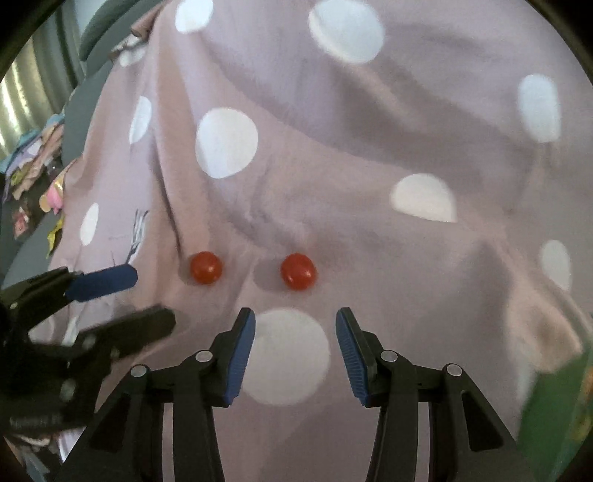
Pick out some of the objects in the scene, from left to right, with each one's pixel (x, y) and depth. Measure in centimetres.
1. red cherry tomato: [206, 268], 17.7 cm
2. red cherry tomato: [298, 272], 16.2 cm

